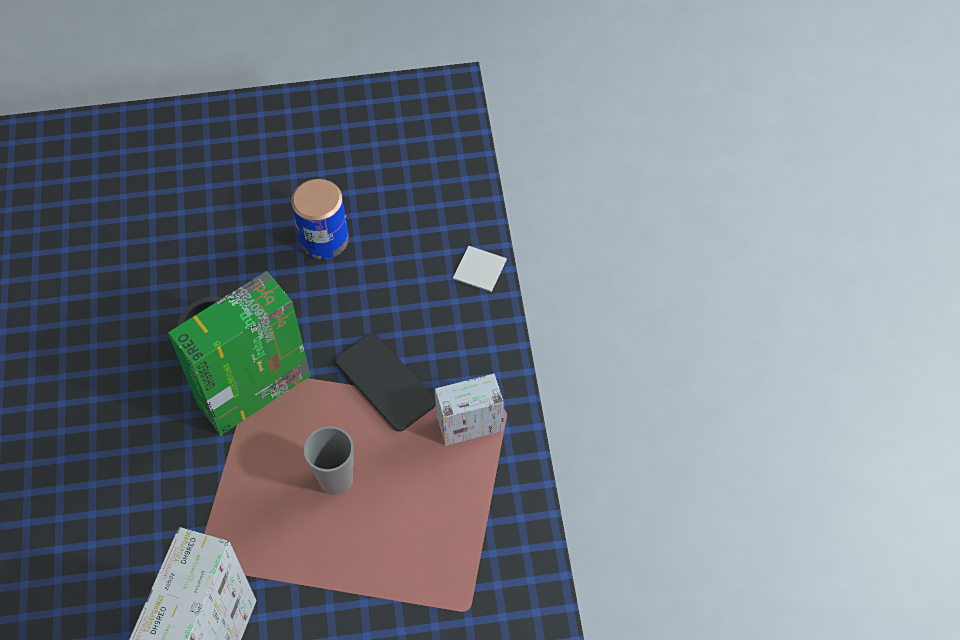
distance from camera to the can at 320,218:
1.96 metres
depth reading for point 238,280:
2.04 metres
Euclidean the can at 320,218–the cup at 331,455:
0.35 metres
camera-nearest of the cup at 331,455 and point 591,154:
the cup at 331,455
the box at 242,352 depth estimate:
1.78 metres
